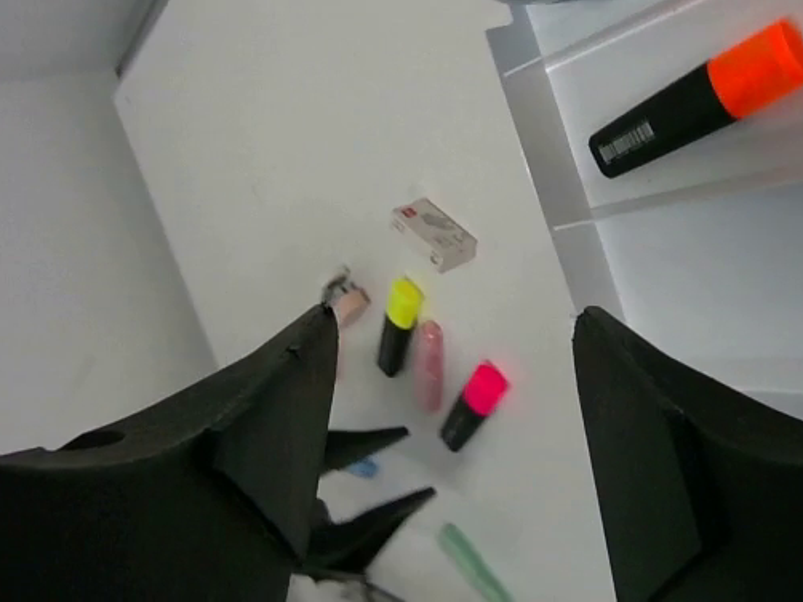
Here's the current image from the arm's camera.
Prompt: Switching this landscape shot to portrait by rotating it 90 degrees to the right, is the pink stub at pixel 485,389 below or above the orange stub at pixel 770,64?
Response: above

Prompt: Would a coin placed midway between the pink stub at pixel 485,389 and the orange stub at pixel 770,64 be on the left of the orange stub at pixel 770,64 in the photo?
Response: yes

